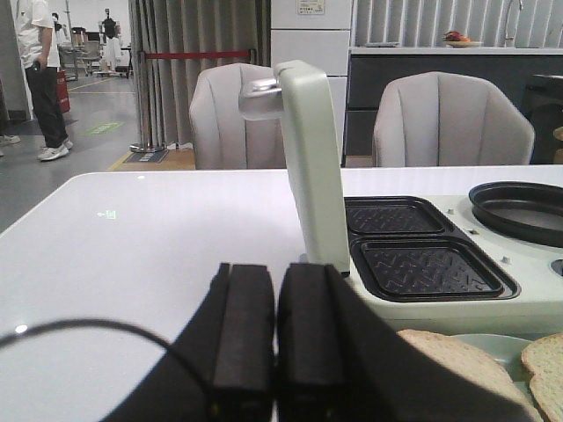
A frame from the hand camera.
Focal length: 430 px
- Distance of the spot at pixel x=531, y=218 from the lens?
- 53.5 cm
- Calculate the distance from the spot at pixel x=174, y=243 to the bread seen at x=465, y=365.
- 38.7 cm
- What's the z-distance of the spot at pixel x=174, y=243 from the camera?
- 58.4 cm
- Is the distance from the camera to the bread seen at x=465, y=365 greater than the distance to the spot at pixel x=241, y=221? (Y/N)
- N
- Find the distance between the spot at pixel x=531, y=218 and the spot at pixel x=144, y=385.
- 57.1 cm
